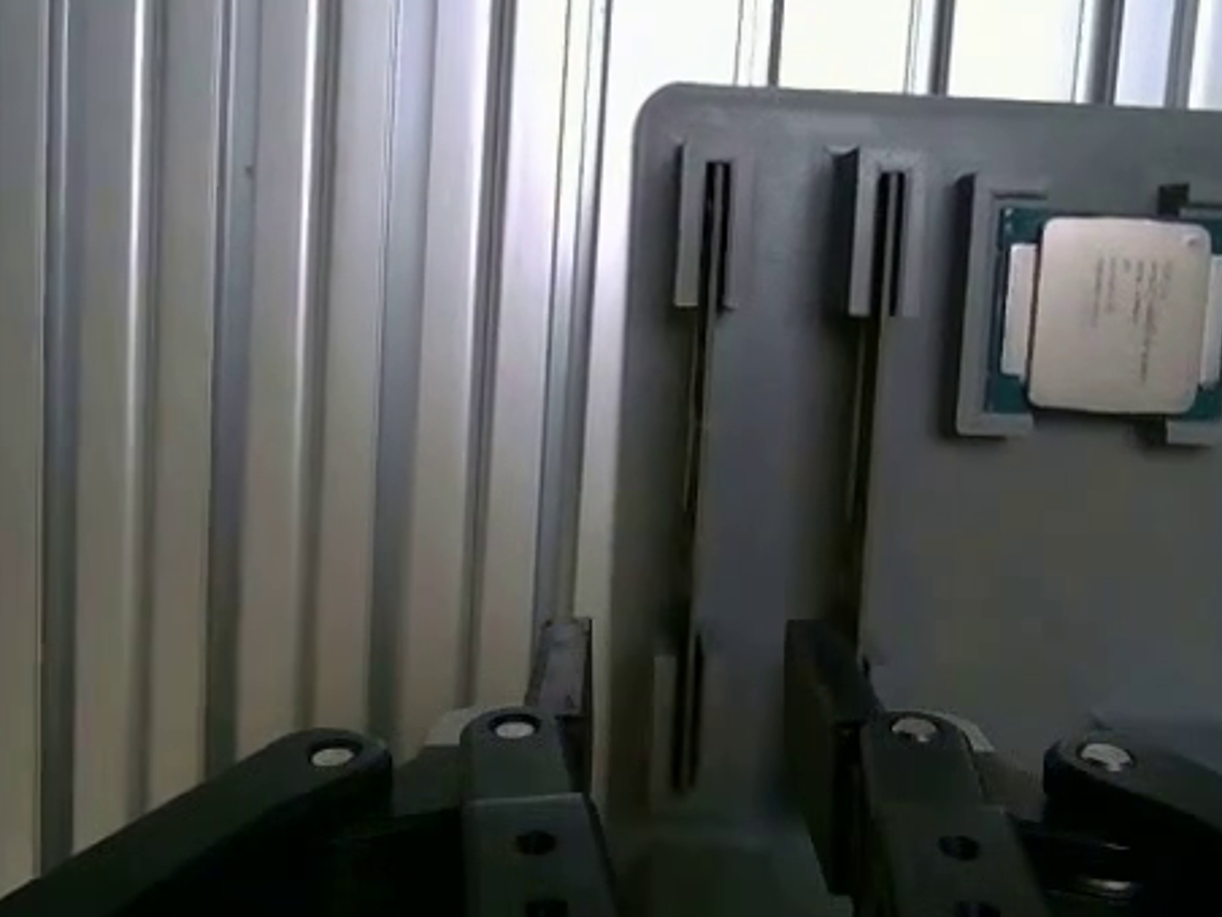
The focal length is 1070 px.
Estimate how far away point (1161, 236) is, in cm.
22.9
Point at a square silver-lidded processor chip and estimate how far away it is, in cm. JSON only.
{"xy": [1117, 304], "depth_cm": 23.0}
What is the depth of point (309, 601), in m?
0.256
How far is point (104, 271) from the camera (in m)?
0.249
